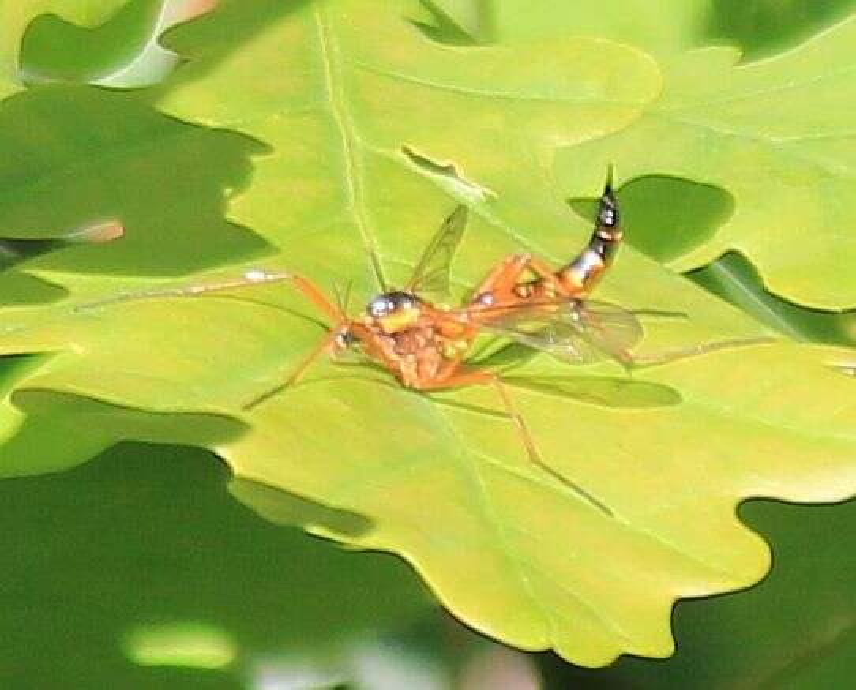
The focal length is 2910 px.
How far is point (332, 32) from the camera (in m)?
0.19
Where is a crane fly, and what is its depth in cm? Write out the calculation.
Pixel: (487, 308)
Edges: (93, 303), (714, 346)
Span in the image = sqrt((714 - 93)^2 + (346 - 303)^2) = 622 px
Actual span ≈ 3.6 cm
Distance from the camera = focal length * actual span / span in the image = 2910 * 3.6 / 622 = 16.8 cm
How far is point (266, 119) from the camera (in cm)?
17.9
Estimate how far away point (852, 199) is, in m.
0.18
